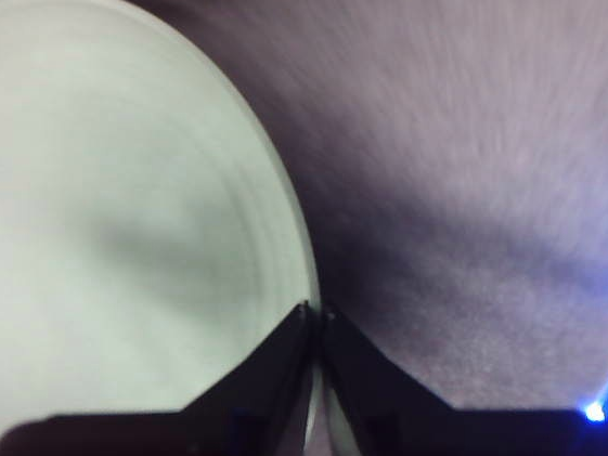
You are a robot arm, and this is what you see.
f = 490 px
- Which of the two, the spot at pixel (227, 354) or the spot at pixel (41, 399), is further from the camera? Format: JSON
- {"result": "spot at pixel (41, 399)"}
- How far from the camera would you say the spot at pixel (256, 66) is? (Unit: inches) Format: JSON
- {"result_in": 6.8}
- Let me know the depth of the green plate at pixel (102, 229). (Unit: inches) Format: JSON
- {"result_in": 7.3}
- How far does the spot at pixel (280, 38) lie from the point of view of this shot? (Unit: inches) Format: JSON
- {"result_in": 6.7}
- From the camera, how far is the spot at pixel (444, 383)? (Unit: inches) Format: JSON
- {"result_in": 6.4}
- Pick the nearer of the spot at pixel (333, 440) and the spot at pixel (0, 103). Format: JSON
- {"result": "spot at pixel (333, 440)"}
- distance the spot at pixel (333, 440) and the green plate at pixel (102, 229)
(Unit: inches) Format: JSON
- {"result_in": 4.8}
